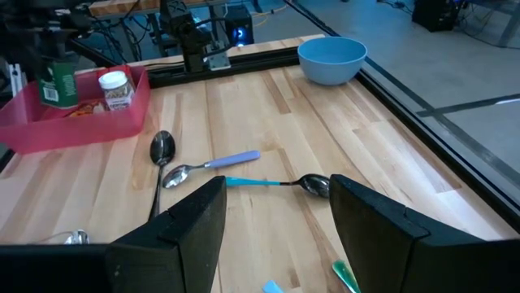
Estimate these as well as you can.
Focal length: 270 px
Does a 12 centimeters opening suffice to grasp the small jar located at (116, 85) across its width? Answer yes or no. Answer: yes
